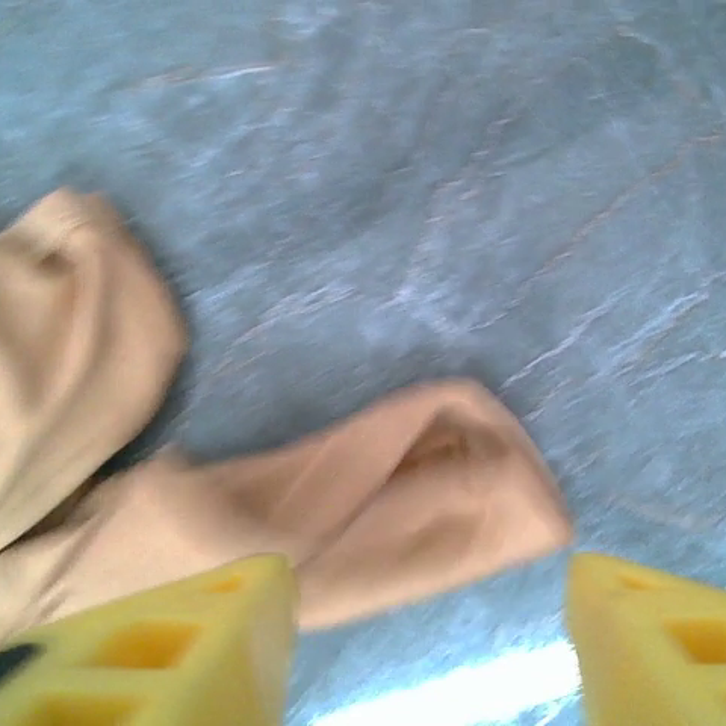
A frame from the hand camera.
The axial distance from the jaws to the cloth near (427, 492) is 6.0 centimeters.
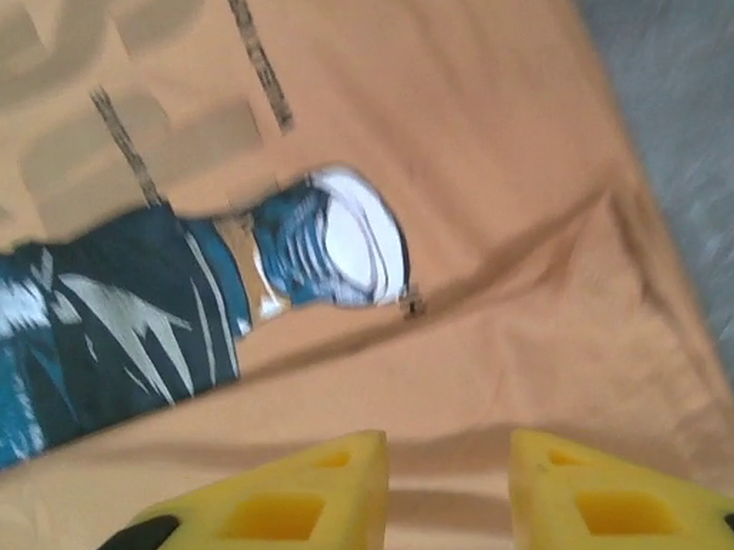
The axial distance from the jaws to the cloth near (357, 103) is 12.3 centimeters.
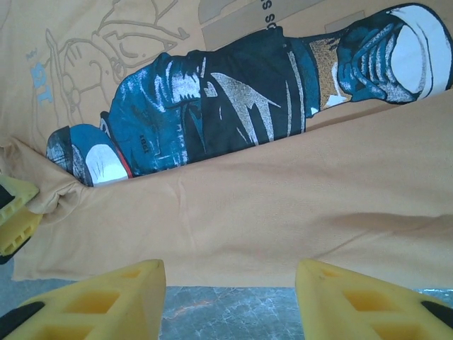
The axial distance from the jaws to the cloth near (351, 194) is 7.3 centimeters.
